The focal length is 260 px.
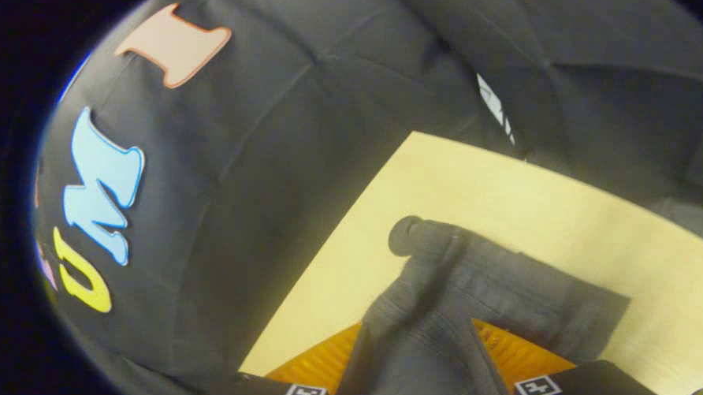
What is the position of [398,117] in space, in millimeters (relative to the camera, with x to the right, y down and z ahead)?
(88, -190, 507)

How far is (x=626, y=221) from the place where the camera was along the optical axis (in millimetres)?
113

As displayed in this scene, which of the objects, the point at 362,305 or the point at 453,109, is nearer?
the point at 362,305

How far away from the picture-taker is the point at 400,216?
1.064 feet

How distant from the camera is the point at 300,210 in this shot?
1.770 feet

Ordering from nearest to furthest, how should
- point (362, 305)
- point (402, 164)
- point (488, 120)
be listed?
point (362, 305) → point (402, 164) → point (488, 120)

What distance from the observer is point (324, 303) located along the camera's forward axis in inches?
13.62

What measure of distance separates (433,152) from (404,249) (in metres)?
0.17

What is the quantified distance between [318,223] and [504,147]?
50.4 centimetres

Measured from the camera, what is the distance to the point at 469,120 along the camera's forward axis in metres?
0.54

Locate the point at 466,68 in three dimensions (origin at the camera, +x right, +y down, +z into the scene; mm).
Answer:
(206, -303, 423)

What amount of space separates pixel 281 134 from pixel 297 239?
0.26 metres

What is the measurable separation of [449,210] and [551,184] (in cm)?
11.4

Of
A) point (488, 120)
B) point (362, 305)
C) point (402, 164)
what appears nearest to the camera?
point (362, 305)

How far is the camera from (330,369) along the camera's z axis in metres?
0.08

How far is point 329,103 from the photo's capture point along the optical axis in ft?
1.47

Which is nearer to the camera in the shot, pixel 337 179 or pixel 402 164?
pixel 402 164

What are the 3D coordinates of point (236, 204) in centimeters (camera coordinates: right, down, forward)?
(-22.5, 0.7, 47.4)

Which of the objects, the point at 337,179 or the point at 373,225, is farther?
the point at 337,179

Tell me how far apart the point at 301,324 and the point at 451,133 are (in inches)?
21.35

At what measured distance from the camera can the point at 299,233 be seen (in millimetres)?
564

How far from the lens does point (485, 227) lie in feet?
0.72

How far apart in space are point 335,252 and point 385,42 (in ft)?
1.39
